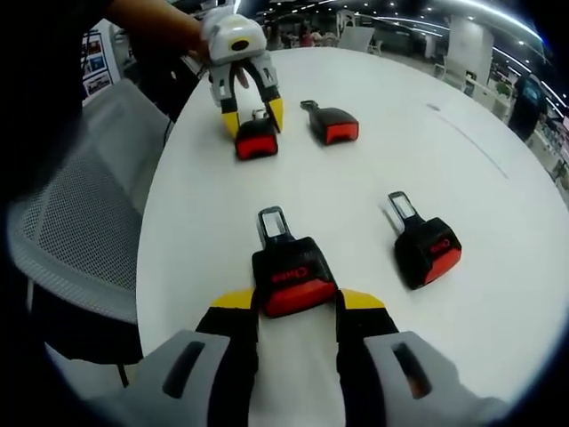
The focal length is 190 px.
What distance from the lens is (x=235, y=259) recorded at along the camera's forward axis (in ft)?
0.49

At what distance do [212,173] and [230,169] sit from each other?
0.085 feet

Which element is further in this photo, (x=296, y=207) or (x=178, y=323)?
(x=296, y=207)

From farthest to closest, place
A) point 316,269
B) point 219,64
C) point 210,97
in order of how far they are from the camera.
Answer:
point 210,97 → point 219,64 → point 316,269

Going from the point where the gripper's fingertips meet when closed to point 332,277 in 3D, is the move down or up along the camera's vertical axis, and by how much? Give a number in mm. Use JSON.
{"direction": "up", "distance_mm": 20}

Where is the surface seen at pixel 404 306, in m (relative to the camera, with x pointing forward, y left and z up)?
(0.107, -0.084, -0.070)

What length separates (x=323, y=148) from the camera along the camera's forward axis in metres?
0.23

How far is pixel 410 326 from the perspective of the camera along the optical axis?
0.317 ft

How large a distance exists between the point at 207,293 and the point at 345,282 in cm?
10.8

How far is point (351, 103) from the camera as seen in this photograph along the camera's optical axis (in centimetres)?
31.8

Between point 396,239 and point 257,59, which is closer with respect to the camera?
point 396,239

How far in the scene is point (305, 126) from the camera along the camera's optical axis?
0.27 metres

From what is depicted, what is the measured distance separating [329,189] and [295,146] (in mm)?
87

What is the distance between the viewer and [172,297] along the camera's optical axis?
0.13 metres

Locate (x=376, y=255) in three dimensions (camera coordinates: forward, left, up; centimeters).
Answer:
(13.6, -6.9, -3.5)

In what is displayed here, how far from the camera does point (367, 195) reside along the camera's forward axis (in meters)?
0.17

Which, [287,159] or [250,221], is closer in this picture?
[250,221]

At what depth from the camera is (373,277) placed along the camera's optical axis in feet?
0.41

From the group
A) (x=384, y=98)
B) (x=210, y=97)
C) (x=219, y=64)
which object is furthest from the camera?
(x=210, y=97)

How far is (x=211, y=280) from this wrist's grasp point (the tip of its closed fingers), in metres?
0.07

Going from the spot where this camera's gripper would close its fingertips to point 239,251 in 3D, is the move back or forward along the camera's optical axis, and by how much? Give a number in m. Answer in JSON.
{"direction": "forward", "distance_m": 0.027}

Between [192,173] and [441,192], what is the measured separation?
31.5cm

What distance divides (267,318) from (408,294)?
107mm

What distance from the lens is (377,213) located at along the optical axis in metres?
0.16

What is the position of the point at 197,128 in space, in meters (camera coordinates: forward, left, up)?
(0.324, 0.187, 0.169)

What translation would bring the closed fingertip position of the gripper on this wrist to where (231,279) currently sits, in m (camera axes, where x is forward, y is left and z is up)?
(0.012, 0.050, 0.008)

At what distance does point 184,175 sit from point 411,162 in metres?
0.30
